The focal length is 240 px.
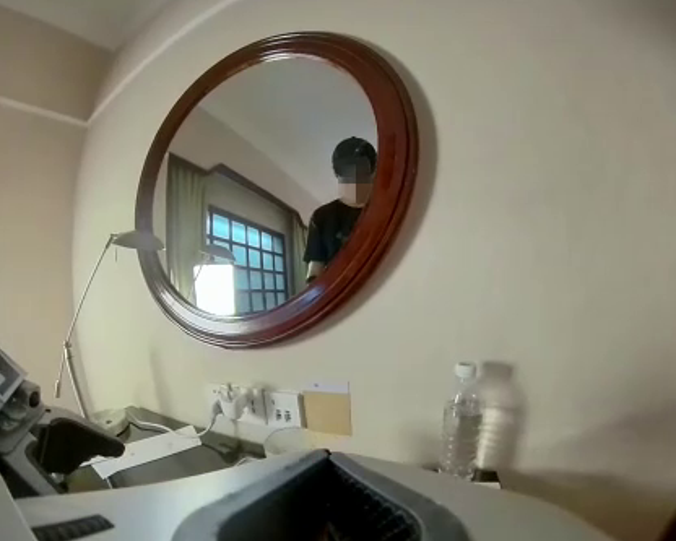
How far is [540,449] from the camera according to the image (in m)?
0.298

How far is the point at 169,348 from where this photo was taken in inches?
23.38

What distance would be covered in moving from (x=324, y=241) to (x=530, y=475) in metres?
0.606

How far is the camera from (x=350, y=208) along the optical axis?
44.7 centimetres

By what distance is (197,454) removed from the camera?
408 millimetres

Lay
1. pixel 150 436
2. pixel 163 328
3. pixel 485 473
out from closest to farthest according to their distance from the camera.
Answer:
pixel 485 473 → pixel 150 436 → pixel 163 328

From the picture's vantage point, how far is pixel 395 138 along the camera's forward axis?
16.47 inches

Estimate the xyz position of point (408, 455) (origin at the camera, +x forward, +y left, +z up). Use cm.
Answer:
(37.1, -14.0, -34.5)

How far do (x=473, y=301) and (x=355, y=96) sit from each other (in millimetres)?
452

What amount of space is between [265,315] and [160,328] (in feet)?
1.363

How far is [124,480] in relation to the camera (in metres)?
0.279

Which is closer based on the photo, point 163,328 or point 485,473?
point 485,473

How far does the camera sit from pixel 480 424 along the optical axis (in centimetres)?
30.5

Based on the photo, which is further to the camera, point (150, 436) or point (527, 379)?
point (150, 436)

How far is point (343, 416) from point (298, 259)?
12.67 inches

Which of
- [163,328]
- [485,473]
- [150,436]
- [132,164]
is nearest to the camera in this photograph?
[485,473]

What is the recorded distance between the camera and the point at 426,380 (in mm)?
381

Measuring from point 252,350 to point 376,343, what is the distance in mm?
273

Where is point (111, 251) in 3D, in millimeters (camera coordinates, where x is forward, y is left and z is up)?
(749, 861, 118)

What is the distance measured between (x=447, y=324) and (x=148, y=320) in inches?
32.12

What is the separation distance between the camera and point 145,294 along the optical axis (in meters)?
0.647

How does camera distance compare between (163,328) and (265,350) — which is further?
(163,328)

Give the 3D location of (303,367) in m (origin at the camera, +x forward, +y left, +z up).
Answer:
(0.456, 0.070, -0.193)
